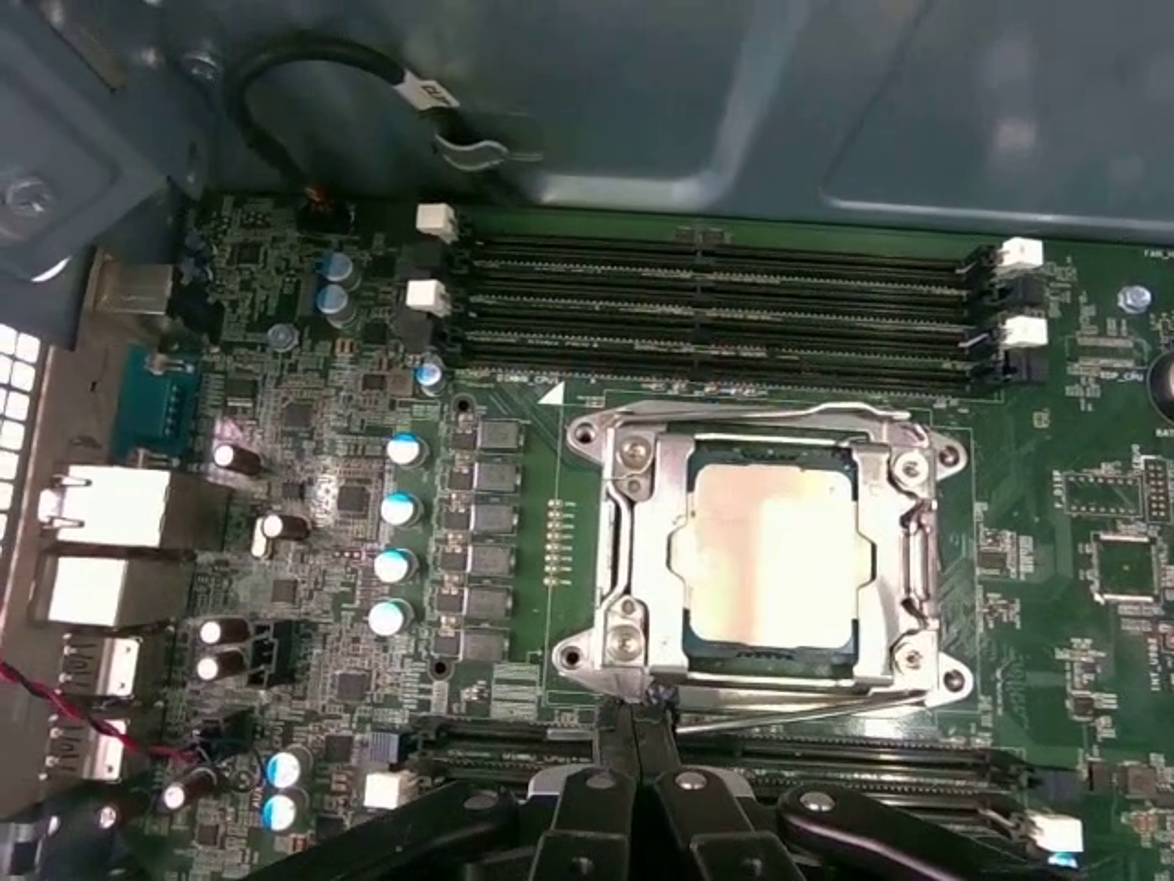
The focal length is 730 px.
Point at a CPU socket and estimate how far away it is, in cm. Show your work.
Location: (767, 564)
Endpoints: (598, 554), (936, 560)
Size in the image = √((936 - 598)² + (560 - 554)²) = 338 px
Actual size ≈ 8.4 cm
Depth = focal length × actual size / size in the image = 730 × 8.4 / 338 = 18.1 cm
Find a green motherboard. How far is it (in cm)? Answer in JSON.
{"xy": [1053, 542], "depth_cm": 18.6}
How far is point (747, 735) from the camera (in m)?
0.175
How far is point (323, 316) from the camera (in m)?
0.195
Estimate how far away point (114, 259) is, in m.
0.172
